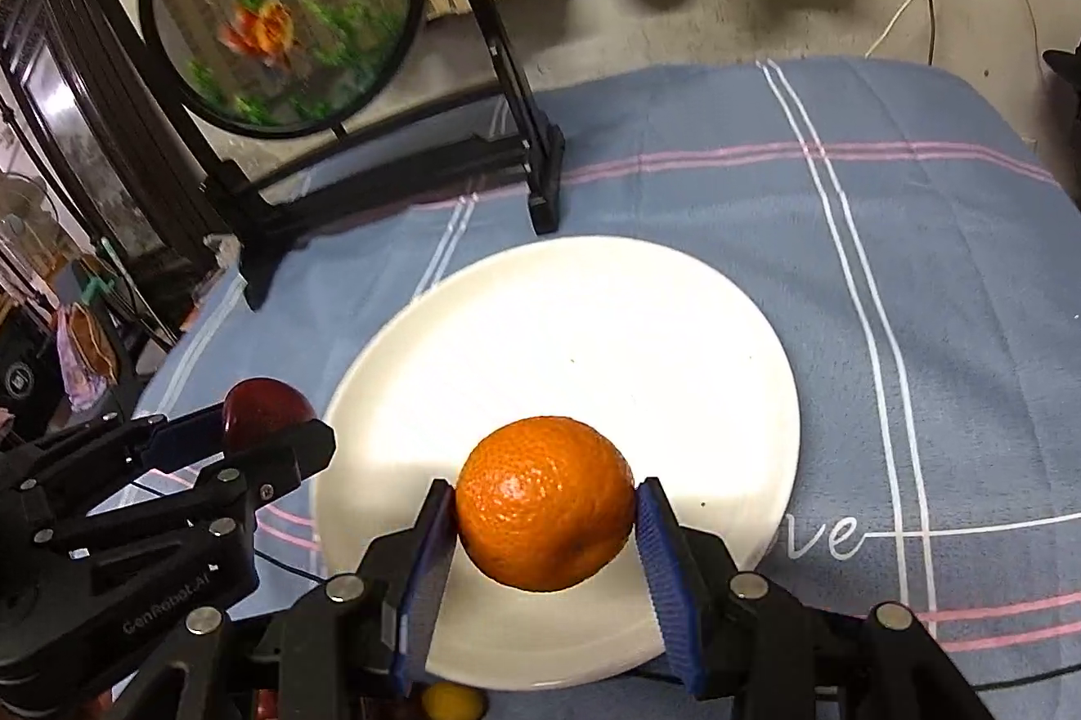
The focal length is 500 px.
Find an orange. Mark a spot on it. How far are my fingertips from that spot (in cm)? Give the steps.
Where the fingertips would meet: at (553, 503), depth: about 12.9 cm
Orange: at (544, 493), depth: about 10.1 cm
Forward = object depth - fingertip depth = 10.1 - 12.9 = -2.8 cm
Right of the fingertips: about -0.2 cm
Down from the fingertips: about -1.0 cm
Straight-line distance = sqrt(forward^2 + right^2 + down^2) = sqrt((-2.8)^2 + (-0.2)^2 + (-1.0)^2) = 3.0 cm
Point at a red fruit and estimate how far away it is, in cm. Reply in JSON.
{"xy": [262, 404], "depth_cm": 15.5}
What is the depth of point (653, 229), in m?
0.334
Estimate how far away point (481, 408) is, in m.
0.289
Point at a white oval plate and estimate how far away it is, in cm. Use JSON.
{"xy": [617, 334], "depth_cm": 28.5}
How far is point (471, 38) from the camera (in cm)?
87.6
